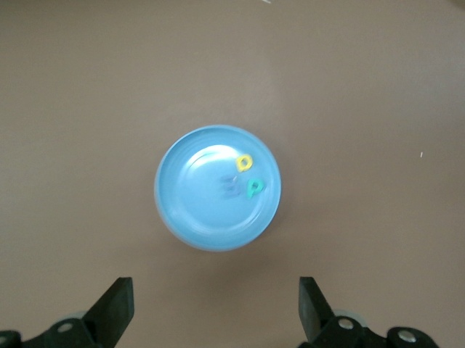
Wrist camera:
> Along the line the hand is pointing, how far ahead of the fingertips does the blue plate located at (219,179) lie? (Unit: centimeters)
30.0
